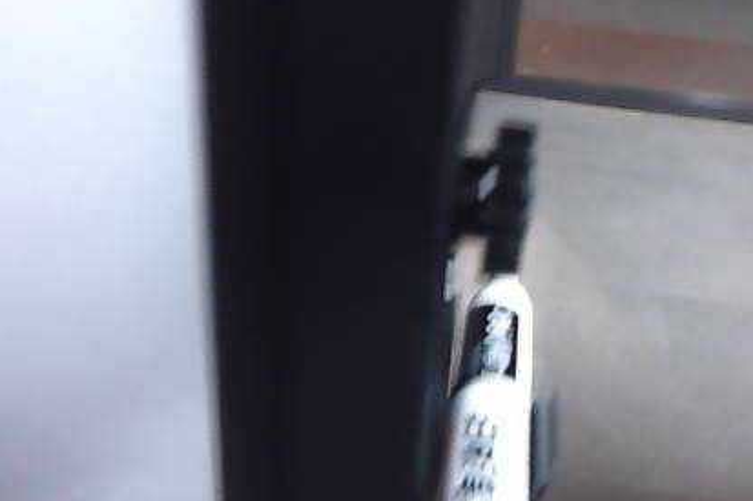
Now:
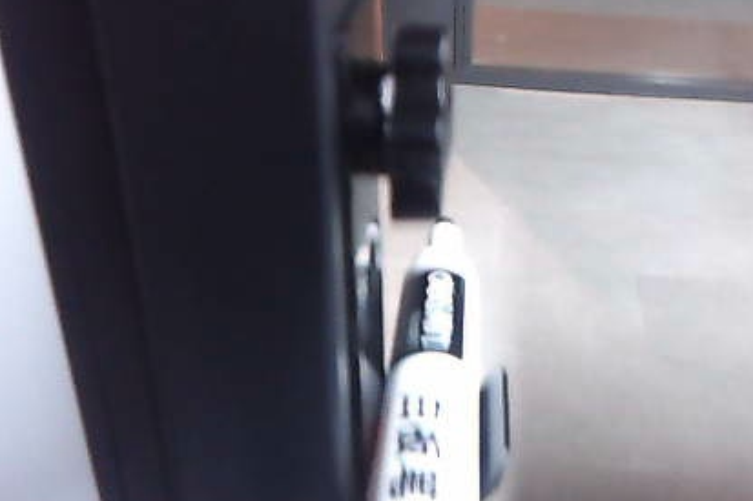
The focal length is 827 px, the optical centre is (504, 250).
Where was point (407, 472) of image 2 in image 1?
[468, 483]
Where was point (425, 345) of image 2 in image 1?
[484, 372]
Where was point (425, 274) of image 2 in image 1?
[487, 309]
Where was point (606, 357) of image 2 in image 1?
[628, 374]
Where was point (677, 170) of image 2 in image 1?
[712, 192]
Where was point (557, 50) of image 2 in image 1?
[600, 64]
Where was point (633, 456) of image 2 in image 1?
[649, 474]
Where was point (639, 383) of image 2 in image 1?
[659, 402]
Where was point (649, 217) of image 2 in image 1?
[681, 237]
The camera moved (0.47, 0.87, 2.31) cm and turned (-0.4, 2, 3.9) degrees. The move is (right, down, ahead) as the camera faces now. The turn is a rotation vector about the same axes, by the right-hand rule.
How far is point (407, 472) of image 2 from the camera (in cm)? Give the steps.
In image 1: (468, 483)
Lens distortion: small
Without the rotation = (468, 483) rotated by (0.4, -2, -3.9) degrees = (455, 480)
Shift in x = 455 − 407 = 48 px
Pixels from centre = 455 − 504 = -49 px
Depth = (focal length × move right − pixels from centre × move ahead) ÷ shift = (827 × 0.47 − (-49) × 2.31) ÷ 48 = (388.69 − (-113.19)) ÷ 48 = 501.88 ÷ 48 = 10.5 cm
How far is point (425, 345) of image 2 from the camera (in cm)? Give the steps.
In image 1: (484, 372)
Lens distortion: small
Without the rotation = (484, 372) rotated by (0.4, -2, -3.9) degrees = (463, 368)
Shift in x = 463 − 425 = 38 px
Pixels from centre = 463 − 504 = -41 px
Depth = (focal length × move right − pixels from centre × move ahead) ÷ shift = (827 × 0.47 − (-41) × 2.31) ÷ 38 = (388.69 − (-94.71)) ÷ 38 = 483.4 ÷ 38 = 12.7 cm
